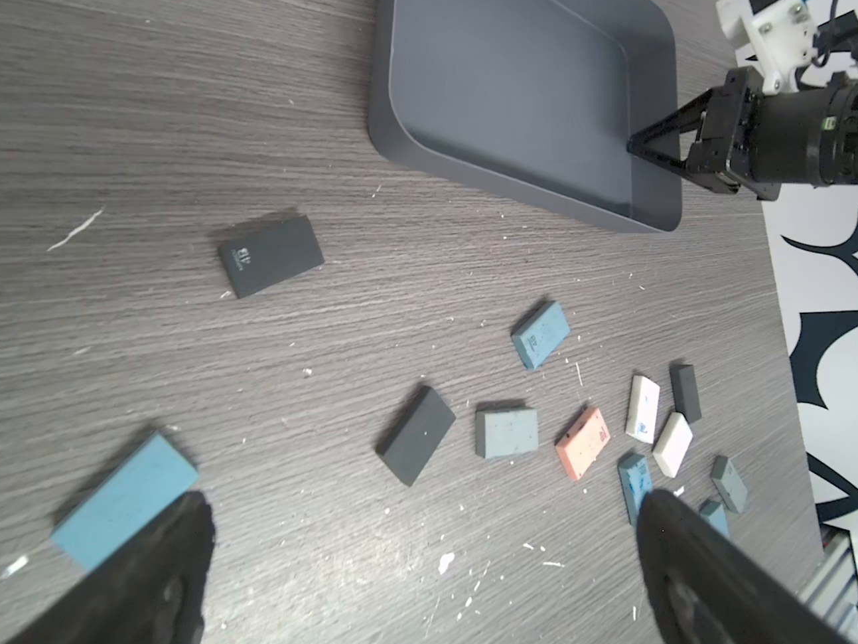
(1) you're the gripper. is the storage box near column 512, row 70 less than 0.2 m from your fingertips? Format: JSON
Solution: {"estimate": false}
